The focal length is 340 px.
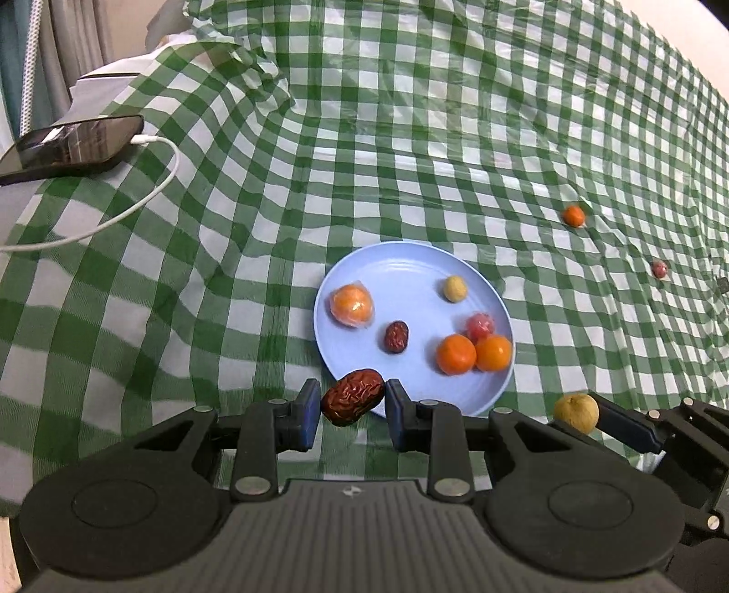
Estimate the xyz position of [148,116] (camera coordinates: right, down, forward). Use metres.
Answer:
(-0.198, -0.180, 0.244)

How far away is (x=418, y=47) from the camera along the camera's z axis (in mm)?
438

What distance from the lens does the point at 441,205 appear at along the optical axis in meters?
0.44

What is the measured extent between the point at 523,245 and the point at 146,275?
440 mm

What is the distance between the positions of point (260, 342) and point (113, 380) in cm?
14.5

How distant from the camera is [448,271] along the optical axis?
35.9 centimetres

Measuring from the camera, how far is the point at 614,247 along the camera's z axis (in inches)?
17.40

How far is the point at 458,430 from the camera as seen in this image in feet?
0.27

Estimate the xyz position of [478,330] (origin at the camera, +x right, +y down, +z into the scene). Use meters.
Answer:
(0.119, 0.026, 0.310)

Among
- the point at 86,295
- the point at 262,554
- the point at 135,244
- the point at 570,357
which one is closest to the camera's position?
the point at 262,554

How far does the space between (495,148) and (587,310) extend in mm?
321

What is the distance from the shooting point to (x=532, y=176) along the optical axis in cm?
50.8

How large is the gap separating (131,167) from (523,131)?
60.7 cm

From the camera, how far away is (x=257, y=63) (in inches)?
14.88

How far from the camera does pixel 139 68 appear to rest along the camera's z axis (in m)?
0.26

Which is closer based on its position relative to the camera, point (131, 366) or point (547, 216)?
point (131, 366)

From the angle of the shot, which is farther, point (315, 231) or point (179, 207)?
point (315, 231)

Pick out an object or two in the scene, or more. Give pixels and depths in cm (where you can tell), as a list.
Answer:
- wrapped orange (351,304): 29.4 cm
- green-checked cloth (410,136): 50.9 cm
- white cable (177,162)
- small pale fruit (454,288): 33.9 cm
- phone (68,146)
- smaller date (396,336): 29.9 cm
